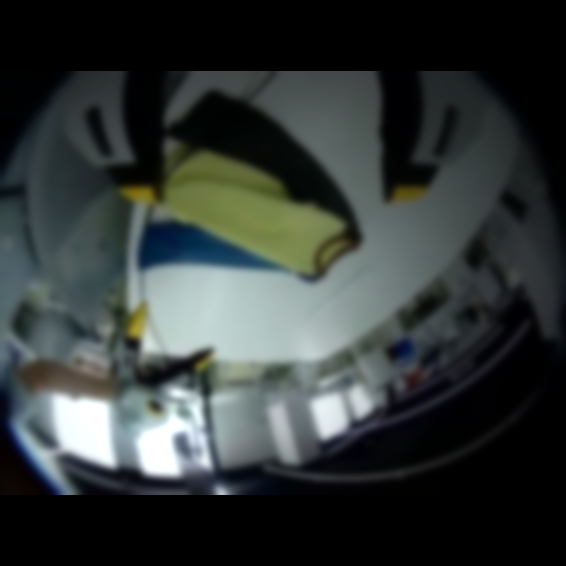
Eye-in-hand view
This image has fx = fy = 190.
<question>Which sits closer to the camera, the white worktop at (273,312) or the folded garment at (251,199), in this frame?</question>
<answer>The folded garment.</answer>
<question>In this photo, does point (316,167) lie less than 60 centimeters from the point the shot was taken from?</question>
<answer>Yes.</answer>
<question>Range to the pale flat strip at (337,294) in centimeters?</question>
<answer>57.8 centimeters.</answer>
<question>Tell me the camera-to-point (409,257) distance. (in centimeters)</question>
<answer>51.8 centimeters.</answer>
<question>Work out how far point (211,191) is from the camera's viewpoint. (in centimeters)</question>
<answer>25.4 centimeters.</answer>
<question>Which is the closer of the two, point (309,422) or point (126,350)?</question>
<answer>Point (126,350).</answer>
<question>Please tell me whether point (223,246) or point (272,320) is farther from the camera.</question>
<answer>Point (272,320).</answer>
